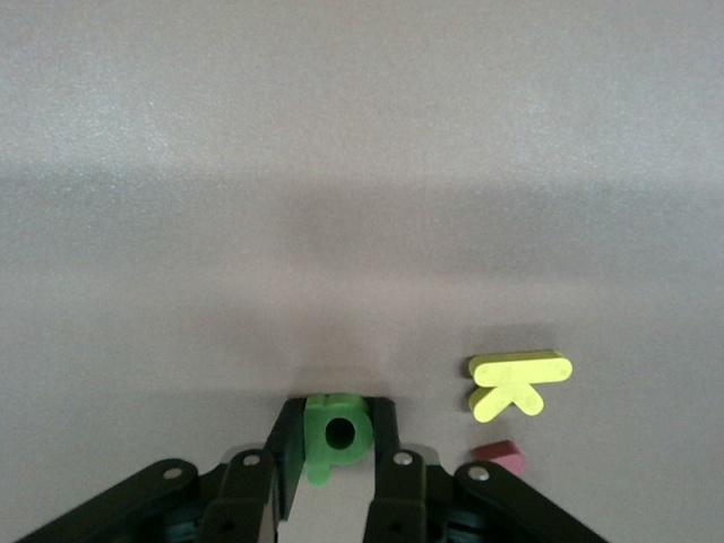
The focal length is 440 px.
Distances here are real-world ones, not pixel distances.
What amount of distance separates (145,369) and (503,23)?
0.534 feet

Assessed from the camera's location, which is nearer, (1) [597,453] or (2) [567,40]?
(2) [567,40]

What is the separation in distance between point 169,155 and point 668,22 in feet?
0.525

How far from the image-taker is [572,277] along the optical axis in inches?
5.87

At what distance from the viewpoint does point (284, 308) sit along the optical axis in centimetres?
14.9

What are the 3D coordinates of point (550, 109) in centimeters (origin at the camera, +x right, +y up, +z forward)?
(5.8, 5.3, 13.8)

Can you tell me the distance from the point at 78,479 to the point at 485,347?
0.512 ft

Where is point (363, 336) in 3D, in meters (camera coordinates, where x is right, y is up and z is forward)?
(-0.001, -0.021, 0.152)

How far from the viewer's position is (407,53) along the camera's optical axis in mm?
134

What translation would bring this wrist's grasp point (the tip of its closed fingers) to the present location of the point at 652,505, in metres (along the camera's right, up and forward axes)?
(0.122, -0.027, 0.005)

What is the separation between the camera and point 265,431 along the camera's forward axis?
15.8 centimetres

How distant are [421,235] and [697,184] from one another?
0.305 ft

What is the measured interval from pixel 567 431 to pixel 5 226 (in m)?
0.206

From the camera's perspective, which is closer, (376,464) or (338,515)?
(376,464)

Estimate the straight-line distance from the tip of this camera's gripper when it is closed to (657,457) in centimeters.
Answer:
12.1

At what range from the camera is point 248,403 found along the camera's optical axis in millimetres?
155

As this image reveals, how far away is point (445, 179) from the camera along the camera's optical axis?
14.2 cm

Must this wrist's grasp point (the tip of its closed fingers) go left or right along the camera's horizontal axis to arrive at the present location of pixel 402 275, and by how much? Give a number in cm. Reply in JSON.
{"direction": "right", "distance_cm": 2.3}

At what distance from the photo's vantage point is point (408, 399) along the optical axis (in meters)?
0.157

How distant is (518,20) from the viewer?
5.21 inches

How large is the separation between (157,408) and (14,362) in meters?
0.051

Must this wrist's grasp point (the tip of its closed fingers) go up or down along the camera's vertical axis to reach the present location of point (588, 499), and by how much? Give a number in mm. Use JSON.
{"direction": "down", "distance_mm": 24}

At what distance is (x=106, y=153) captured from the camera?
0.137 m

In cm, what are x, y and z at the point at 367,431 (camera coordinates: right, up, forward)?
(0.0, -5.2, 14.6)

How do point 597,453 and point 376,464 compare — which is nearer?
point 376,464
